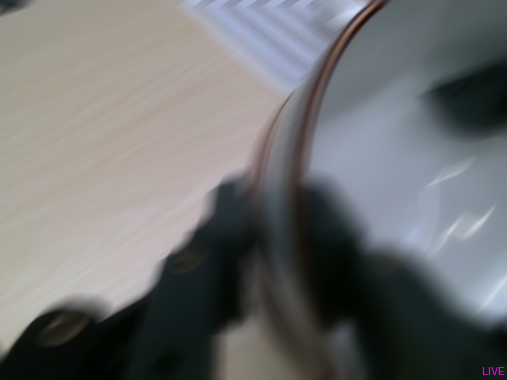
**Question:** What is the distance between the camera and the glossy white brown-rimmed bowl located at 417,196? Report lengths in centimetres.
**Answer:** The glossy white brown-rimmed bowl located at 417,196 sits about 14.2 centimetres away.

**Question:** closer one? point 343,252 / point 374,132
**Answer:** That would be point 343,252.

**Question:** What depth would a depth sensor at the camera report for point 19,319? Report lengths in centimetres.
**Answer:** Approximately 18.9 centimetres.

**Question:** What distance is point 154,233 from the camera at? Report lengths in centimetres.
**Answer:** The depth is 21.5 centimetres.

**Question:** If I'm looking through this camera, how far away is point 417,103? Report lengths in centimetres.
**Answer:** I'd estimate 12.1 centimetres.

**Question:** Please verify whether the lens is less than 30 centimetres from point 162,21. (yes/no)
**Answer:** no

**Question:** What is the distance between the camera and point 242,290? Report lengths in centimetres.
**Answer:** Point 242,290 sits about 8.0 centimetres away.

